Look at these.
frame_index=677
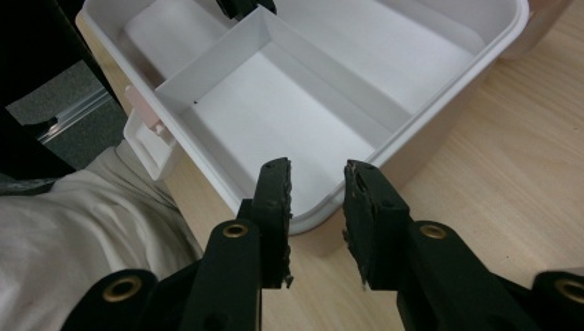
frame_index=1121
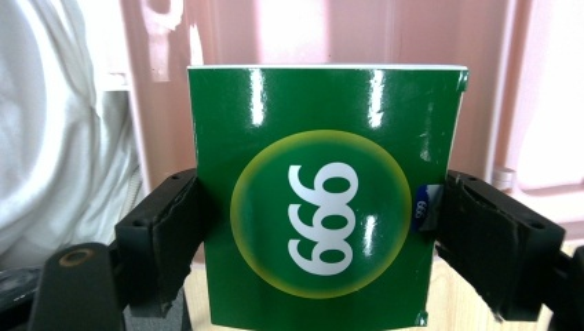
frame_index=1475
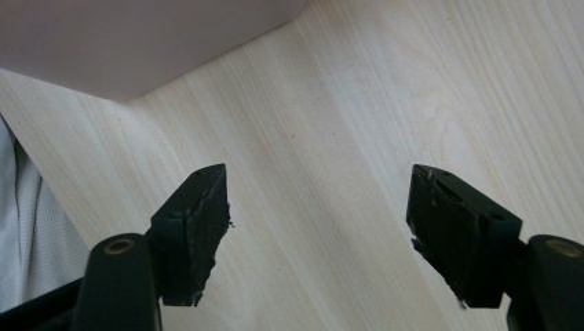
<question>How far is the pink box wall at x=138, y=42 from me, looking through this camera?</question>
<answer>approximately 12.2 centimeters</answer>
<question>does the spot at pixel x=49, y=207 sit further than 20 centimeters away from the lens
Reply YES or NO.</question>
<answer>YES</answer>
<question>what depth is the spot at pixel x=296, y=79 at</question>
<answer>approximately 19.9 centimeters</answer>
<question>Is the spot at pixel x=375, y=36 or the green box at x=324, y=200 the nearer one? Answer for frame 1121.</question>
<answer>the green box at x=324, y=200</answer>
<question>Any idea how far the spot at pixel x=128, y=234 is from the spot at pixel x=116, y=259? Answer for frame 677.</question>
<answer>approximately 2.9 centimeters</answer>
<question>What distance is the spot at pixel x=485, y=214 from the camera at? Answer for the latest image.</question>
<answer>approximately 6.7 centimeters</answer>
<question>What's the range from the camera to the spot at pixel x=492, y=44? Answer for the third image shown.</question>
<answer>approximately 21.5 centimeters</answer>
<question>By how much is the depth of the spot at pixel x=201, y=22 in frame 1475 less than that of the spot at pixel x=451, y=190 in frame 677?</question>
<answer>9.5 centimeters</answer>
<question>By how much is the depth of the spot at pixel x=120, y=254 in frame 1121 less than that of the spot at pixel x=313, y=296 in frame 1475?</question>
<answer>14.3 centimeters</answer>
